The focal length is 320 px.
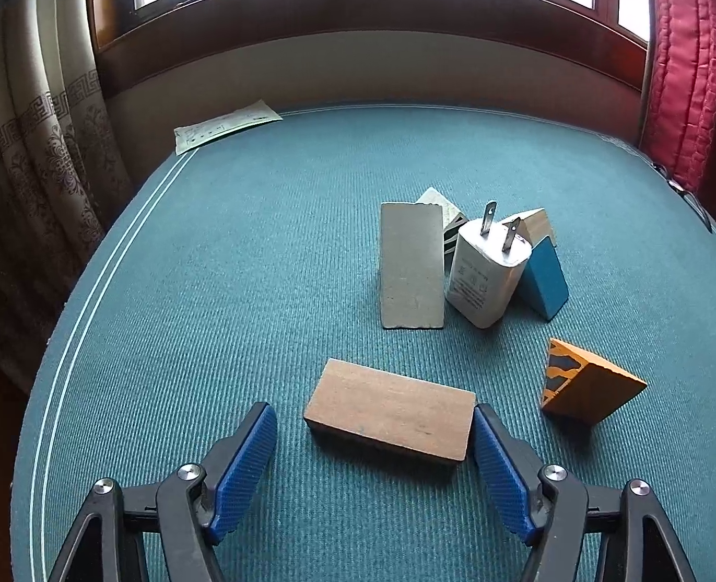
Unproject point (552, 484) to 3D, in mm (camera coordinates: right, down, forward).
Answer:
(51, 49, 61)

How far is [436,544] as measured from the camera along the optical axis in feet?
0.28

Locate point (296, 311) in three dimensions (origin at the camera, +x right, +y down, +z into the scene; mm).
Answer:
(-31, 10, 160)

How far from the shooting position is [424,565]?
8.0cm

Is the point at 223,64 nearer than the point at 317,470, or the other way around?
the point at 317,470

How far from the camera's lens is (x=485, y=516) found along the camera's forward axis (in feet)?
0.29

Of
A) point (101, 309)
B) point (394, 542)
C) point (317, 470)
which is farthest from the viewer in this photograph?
point (101, 309)

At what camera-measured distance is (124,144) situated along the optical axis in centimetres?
45.7

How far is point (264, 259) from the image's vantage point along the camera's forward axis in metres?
0.19

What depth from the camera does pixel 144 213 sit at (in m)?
0.25

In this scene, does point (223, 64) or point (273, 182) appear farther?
point (223, 64)

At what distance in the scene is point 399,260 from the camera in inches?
5.83

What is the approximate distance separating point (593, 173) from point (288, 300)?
360mm

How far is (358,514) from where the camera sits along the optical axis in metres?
0.10

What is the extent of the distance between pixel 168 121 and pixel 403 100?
408mm

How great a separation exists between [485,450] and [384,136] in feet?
1.03

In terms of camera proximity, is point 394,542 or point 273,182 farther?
point 273,182

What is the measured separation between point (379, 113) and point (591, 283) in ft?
1.10

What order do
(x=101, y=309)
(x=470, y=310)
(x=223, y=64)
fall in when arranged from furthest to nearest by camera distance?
(x=223, y=64)
(x=101, y=309)
(x=470, y=310)

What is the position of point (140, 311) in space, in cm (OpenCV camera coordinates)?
(-13.5, 1.0, 16.5)

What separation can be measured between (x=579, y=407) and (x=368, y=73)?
52.3 centimetres

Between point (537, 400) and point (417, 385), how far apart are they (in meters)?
0.06

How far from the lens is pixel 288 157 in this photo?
29.1 cm
